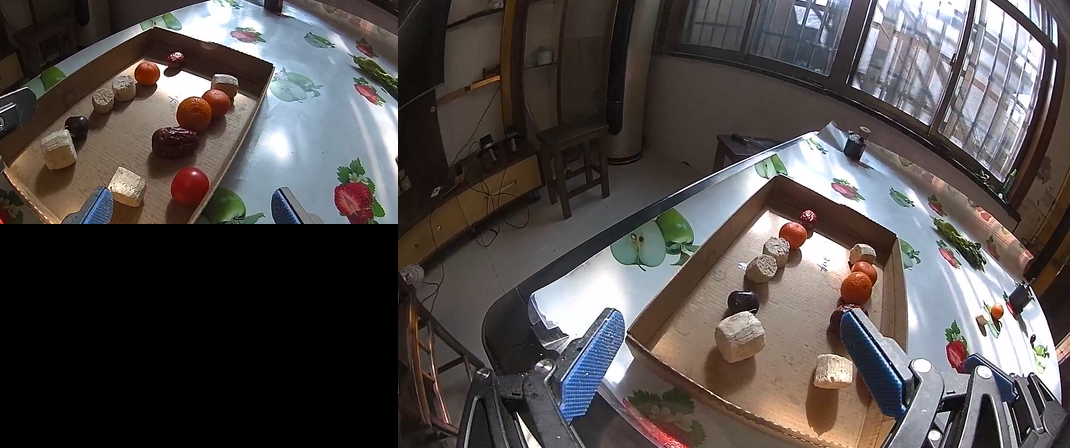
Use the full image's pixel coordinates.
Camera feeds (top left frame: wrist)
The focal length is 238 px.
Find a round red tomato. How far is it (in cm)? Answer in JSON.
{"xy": [190, 185], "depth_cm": 17.9}
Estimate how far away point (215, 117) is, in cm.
26.8
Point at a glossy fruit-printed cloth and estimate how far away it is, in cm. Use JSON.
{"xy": [310, 136], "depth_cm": 26.0}
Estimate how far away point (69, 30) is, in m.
1.33
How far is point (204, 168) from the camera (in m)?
0.22
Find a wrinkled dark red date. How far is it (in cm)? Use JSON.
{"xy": [175, 142], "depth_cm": 21.2}
